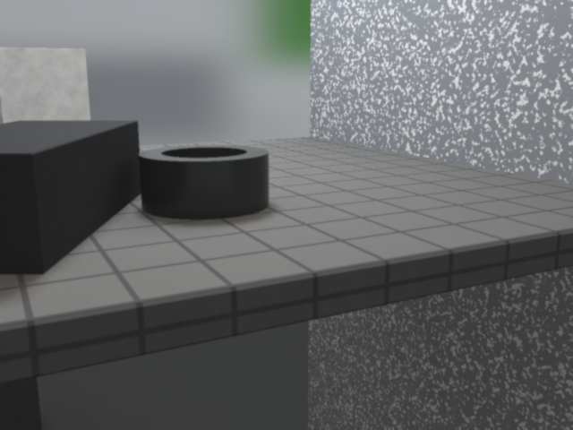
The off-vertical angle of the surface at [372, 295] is 0 deg.
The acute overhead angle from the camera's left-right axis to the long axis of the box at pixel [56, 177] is 90 deg.
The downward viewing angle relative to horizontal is 13 deg.
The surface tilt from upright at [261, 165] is 0 deg.
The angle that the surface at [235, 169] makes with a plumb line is 0 deg.
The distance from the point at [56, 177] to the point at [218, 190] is 14 cm.
